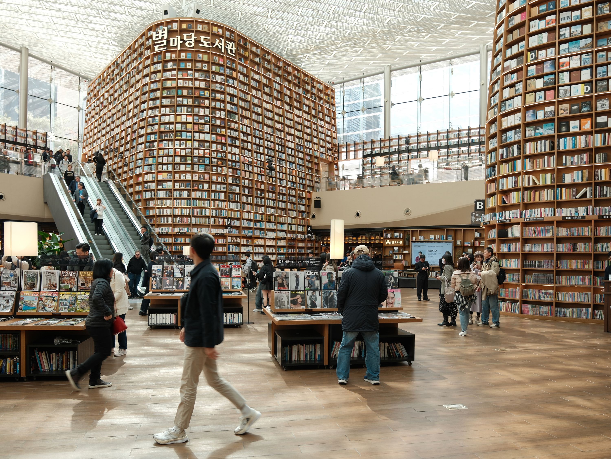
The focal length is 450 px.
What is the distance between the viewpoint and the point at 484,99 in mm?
21500

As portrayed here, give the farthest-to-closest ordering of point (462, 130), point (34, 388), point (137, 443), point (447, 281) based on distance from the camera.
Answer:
point (462, 130) > point (447, 281) > point (34, 388) > point (137, 443)

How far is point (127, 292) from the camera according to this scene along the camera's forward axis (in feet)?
18.3

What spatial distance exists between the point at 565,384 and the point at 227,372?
3377 millimetres

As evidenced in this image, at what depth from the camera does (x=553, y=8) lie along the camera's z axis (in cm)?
882

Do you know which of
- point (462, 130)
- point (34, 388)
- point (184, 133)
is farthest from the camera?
point (462, 130)

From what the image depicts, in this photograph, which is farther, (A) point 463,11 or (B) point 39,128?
(B) point 39,128

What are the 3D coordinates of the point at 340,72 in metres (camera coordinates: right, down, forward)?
(1.89, -8.44, 24.38)

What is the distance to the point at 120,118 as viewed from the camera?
16688 millimetres

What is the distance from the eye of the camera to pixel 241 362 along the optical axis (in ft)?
17.1

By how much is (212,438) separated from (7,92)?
23.8 meters

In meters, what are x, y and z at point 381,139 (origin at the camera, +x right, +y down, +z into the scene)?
(3.84, -4.53, 22.88)

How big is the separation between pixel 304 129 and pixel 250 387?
53.4 ft

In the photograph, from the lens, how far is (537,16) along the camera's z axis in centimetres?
898

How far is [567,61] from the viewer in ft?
28.5

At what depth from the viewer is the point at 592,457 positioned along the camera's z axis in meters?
2.81

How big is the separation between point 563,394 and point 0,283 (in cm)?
565

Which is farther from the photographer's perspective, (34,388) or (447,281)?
(447,281)

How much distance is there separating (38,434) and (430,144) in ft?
68.6

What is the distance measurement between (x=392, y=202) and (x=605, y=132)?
9373 millimetres

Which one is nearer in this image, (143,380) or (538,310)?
(143,380)

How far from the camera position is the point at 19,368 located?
434 cm

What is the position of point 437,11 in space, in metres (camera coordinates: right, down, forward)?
(4.88, -8.04, 16.69)
